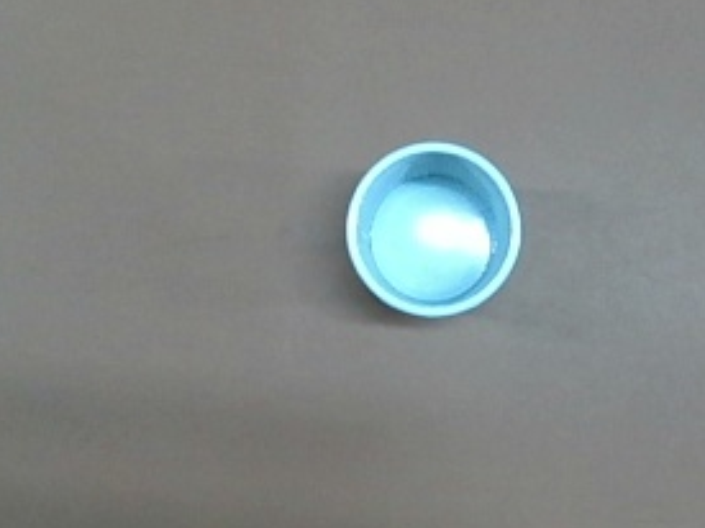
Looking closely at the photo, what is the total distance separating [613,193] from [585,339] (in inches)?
3.55

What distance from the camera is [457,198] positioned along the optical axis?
0.60m

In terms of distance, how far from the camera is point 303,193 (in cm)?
62.0

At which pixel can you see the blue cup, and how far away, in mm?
(434, 226), 605 mm

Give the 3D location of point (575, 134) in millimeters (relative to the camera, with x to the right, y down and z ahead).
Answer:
(136, -78, 605)

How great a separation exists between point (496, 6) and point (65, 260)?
30.5 centimetres

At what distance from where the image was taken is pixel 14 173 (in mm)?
638

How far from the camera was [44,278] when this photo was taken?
0.63 metres

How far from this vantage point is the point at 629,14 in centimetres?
60.5

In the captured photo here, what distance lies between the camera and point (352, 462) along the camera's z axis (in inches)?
24.00

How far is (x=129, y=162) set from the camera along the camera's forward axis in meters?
0.63

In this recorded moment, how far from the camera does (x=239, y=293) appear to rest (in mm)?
621

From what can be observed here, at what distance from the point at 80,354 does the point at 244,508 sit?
5.50 inches

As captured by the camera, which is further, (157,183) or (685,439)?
(157,183)

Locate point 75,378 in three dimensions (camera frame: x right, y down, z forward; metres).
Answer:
(-0.171, 0.072, 0.629)

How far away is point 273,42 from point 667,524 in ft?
1.25
